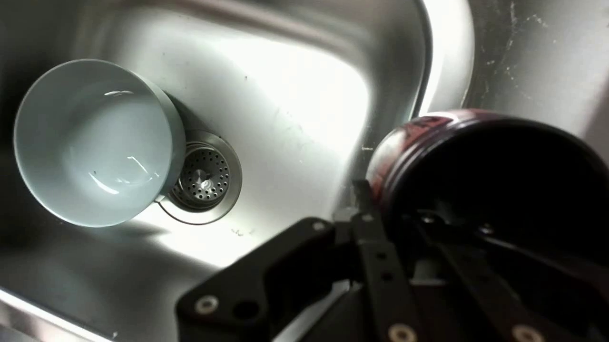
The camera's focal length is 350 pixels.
Does the pale bowl have a width larger than 20 inches?
(A) Yes
(B) No
B
What's the straight distance from the sink seen at x=281, y=157 over to the pale bowl seen at x=95, y=142?
(A) 4.9 inches
(B) 17.3 inches
(C) 9.2 inches
C
Find the distance between the sink and the camera.
(A) 16.2 inches
(B) 10.7 inches
(C) 7.1 inches
(D) 24.6 inches
A
